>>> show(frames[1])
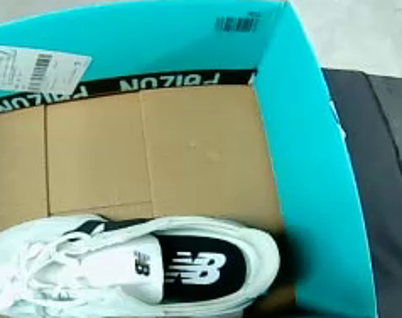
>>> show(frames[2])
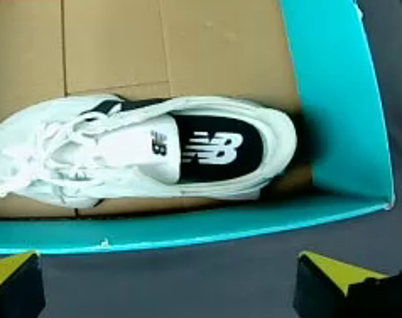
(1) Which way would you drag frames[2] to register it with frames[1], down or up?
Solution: down
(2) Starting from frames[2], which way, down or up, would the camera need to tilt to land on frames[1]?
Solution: up
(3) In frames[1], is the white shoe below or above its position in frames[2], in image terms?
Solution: below
